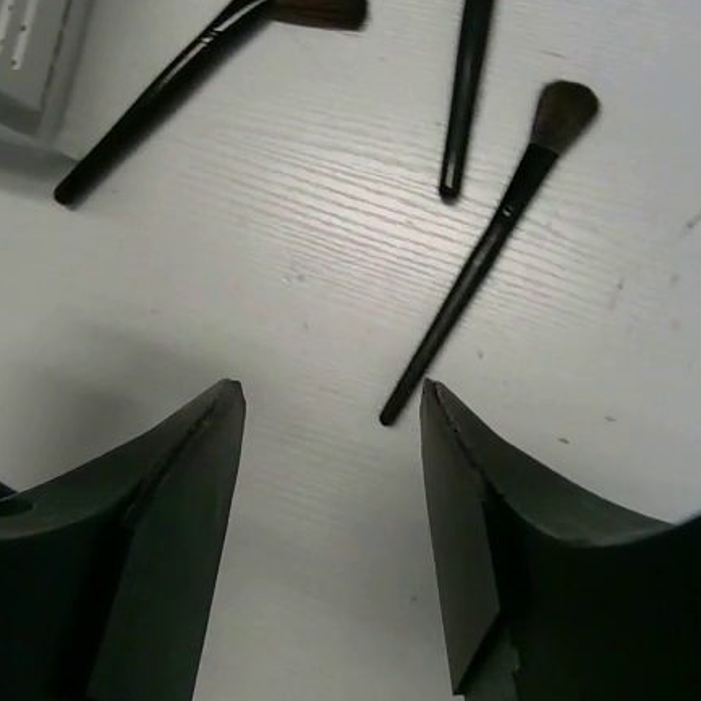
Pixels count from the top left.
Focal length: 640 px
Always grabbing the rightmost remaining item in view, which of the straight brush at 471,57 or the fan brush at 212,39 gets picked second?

the fan brush

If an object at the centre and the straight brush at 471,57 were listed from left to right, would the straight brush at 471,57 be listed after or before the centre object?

after

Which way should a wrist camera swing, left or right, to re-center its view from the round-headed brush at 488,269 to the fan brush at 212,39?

left

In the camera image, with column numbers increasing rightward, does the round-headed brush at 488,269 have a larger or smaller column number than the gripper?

larger

